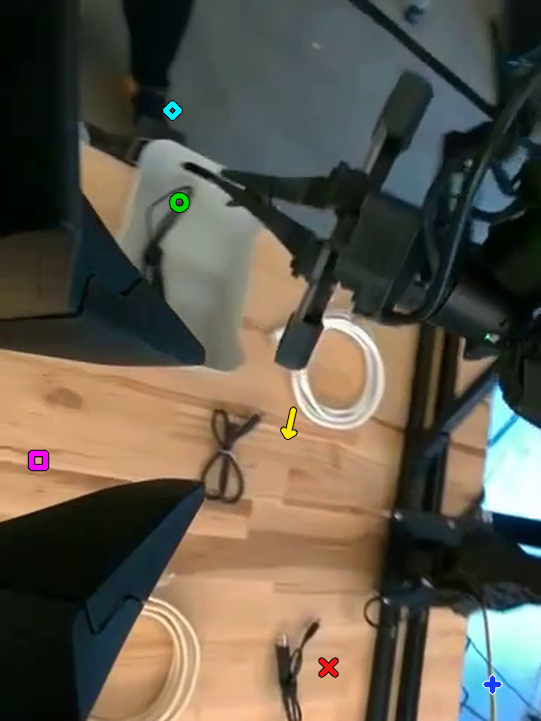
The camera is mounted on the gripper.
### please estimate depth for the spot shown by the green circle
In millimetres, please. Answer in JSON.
{"answer_mm": 519}

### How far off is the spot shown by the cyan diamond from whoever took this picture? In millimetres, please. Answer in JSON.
{"answer_mm": 1488}

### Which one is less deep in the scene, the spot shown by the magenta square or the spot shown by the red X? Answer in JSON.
{"answer": "spot shown by the magenta square"}

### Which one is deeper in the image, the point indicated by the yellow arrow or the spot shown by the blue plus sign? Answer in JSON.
{"answer": "spot shown by the blue plus sign"}

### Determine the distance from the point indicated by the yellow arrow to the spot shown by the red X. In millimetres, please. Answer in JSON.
{"answer_mm": 294}

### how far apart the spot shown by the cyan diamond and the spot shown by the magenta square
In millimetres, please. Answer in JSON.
{"answer_mm": 1343}

